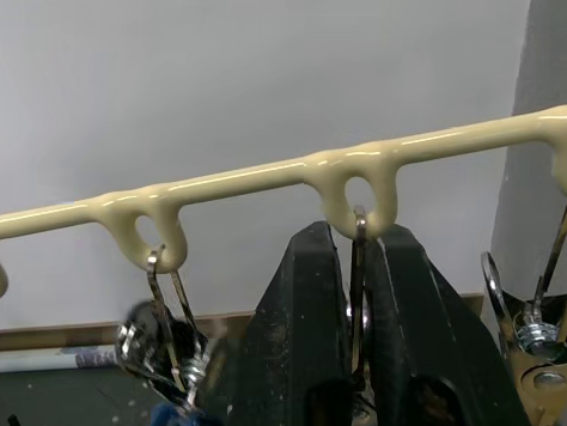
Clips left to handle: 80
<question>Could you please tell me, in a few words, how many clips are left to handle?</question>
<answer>80 clips</answer>
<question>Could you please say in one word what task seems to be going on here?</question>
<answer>Hanging</answer>
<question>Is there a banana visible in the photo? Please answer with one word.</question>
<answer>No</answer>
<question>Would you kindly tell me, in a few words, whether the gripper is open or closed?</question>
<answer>Mostly closed</answer>
<question>i need the depth for the bar at (341,169)
Give it in centimetres.</question>
<answer>9.0</answer>
